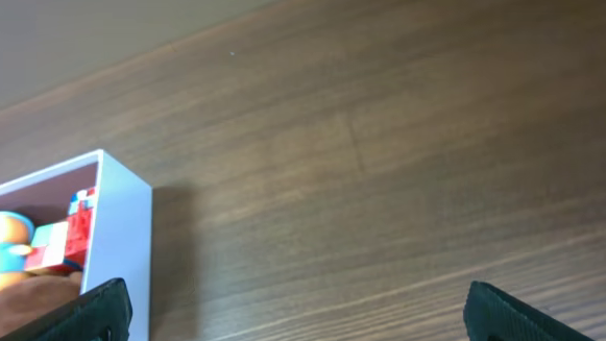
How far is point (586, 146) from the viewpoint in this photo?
330mm

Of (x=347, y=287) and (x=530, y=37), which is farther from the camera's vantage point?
(x=530, y=37)

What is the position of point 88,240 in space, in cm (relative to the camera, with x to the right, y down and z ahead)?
(-21.1, 6.9, 32.9)

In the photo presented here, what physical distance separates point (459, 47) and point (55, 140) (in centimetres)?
61.8

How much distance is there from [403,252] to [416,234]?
0.076 feet

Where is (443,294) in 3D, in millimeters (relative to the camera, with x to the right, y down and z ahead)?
(123, 108, 295)

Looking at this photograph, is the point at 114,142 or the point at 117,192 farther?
the point at 114,142

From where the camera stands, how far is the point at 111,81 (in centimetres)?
58.2

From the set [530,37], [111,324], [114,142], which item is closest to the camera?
[111,324]

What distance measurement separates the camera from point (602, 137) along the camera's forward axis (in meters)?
0.33

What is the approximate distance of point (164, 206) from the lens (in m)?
0.42

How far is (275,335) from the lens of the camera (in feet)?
1.02

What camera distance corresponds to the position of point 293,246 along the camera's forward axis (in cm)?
35.1

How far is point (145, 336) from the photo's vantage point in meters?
0.34

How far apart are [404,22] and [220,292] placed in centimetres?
42.8

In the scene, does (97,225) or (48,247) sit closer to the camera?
(97,225)

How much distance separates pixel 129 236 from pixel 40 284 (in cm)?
8.5

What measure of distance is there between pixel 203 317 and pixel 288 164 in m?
0.19

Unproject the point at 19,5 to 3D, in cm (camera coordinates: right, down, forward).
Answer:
(-42.2, -24.5, 49.7)

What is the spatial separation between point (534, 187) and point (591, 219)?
50 millimetres

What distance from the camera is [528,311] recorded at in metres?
0.07

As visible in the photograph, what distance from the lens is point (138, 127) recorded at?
0.50 m

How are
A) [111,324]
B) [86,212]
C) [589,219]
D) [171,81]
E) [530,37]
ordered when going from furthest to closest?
[171,81] → [530,37] → [86,212] → [589,219] → [111,324]
